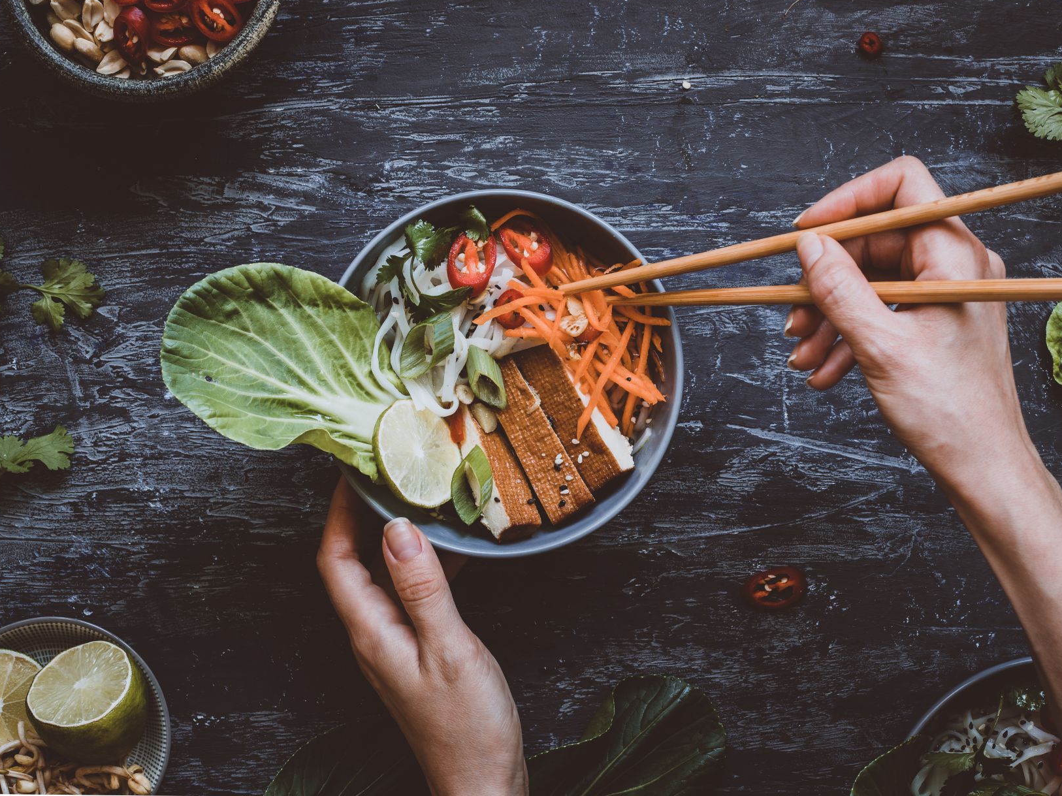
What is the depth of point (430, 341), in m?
0.90
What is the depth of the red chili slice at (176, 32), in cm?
92.8
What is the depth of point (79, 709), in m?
0.93
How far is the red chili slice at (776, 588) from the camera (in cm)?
96.7
